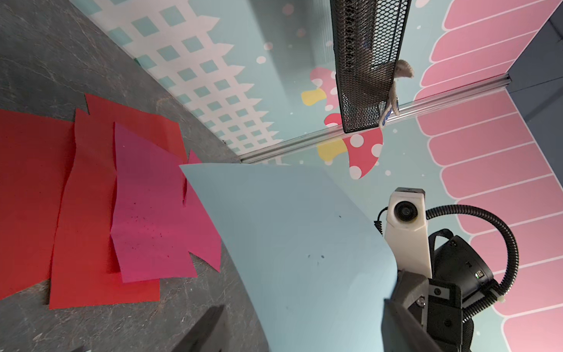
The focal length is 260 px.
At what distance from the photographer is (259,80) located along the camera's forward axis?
0.623 meters

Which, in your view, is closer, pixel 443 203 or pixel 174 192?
pixel 174 192

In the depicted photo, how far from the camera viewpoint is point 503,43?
26.06 inches

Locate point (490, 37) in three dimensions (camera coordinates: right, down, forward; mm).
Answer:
(547, -339, 631)

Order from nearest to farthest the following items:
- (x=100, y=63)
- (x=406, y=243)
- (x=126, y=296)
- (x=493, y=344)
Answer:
1. (x=406, y=243)
2. (x=126, y=296)
3. (x=100, y=63)
4. (x=493, y=344)

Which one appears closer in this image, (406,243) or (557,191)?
(406,243)

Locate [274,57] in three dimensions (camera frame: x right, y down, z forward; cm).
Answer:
(-1.1, -24.3, 56.9)

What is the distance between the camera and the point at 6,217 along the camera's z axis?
0.761 ft

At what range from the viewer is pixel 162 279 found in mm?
389

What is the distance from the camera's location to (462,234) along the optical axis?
72.6 centimetres

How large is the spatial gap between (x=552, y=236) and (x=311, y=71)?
80.0cm

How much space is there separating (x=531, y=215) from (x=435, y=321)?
75.6 cm

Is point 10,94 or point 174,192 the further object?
point 174,192

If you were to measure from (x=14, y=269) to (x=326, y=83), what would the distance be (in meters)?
0.643

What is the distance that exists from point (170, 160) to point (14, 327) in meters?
0.292

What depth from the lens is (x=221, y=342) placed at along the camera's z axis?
9.8cm

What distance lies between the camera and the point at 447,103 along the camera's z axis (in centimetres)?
83.4

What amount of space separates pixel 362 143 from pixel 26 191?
32.51 inches

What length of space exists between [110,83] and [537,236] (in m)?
1.055

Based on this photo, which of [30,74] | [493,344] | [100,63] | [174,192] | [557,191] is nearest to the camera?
[30,74]

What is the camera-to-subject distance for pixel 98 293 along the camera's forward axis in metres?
0.290

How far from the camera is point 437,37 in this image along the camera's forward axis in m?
0.597

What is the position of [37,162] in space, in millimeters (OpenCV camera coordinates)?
(-233, -12, 267)
